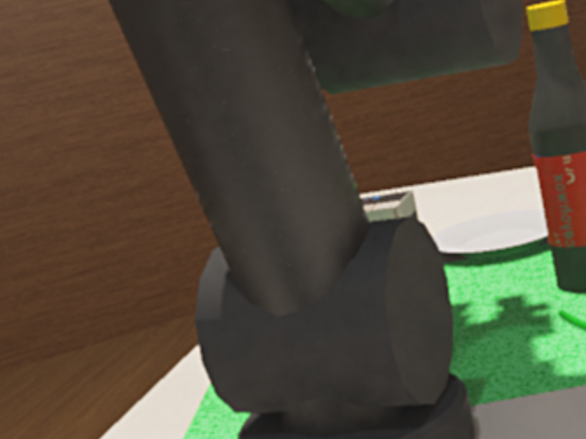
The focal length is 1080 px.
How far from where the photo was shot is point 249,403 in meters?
0.63

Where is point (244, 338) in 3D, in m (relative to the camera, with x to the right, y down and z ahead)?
(-0.027, 0.067, 0.606)

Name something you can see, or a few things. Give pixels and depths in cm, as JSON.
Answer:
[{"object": "bottle", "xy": [572, 163], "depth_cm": 83.4}]

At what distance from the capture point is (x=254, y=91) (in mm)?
531

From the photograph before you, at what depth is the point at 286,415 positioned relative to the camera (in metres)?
0.64

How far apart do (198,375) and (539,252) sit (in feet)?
1.13

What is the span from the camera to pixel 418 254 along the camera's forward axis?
0.62 meters

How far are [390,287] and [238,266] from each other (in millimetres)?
84

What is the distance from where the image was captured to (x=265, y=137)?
541 mm

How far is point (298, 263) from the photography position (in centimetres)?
57.4

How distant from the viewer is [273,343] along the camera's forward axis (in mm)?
598

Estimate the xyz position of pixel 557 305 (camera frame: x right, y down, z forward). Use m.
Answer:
(0.211, 0.069, 0.846)

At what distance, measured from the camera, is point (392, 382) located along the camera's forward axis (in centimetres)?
57.8

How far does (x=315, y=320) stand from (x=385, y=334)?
41 mm
